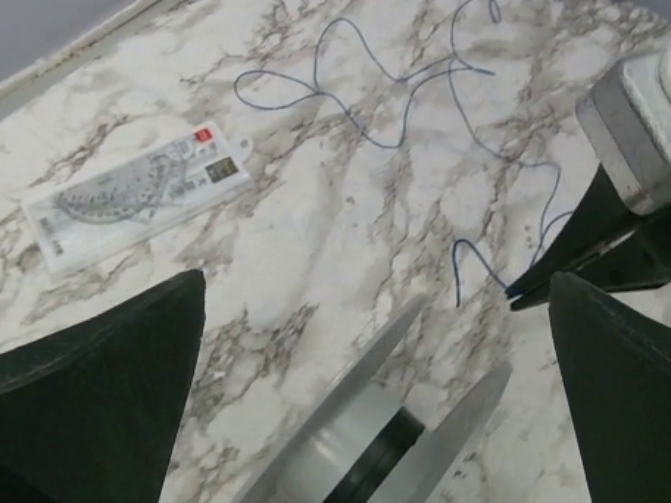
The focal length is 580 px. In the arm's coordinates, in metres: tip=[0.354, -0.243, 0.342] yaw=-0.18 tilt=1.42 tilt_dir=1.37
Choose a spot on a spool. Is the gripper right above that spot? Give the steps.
Spool: pixel (359, 466)
Going straight down, the gripper lands at: (338, 425)
Offset right in the image ≈ 0.012 m
Offset up in the image ≈ -0.020 m
Image right, in the arm's axes = (cos(yaw), sin(yaw)) = (cos(-0.18), sin(-0.18)) = (0.984, -0.179)
Image up, in the arm's axes = (-sin(yaw), cos(yaw)) = (0.179, 0.984)
Move = offset right × image right + offset up × image up = 0.012 × (0.984, -0.179) + (-0.020) × (0.179, 0.984) = (0.008, -0.022) m
Goal = tip + move = (0.354, -0.243) + (0.008, -0.022) = (0.362, -0.265) m
Distance to move = √(0.008² + (-0.022)²) = 0.023 m
Lined up (within 0.02 m)? 0.023 ≥ 0.02, so no
